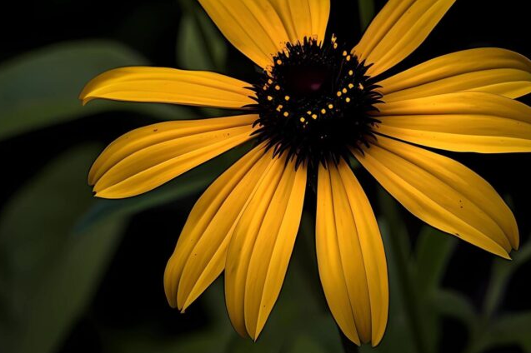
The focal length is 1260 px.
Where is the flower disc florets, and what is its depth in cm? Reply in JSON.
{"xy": [314, 101], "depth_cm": 19.3}
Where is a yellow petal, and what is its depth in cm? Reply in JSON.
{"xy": [352, 256], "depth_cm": 17.3}
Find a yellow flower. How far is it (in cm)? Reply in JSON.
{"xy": [320, 140], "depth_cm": 18.9}
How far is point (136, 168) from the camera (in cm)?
18.3
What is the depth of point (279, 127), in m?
0.19
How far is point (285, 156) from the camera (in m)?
0.19
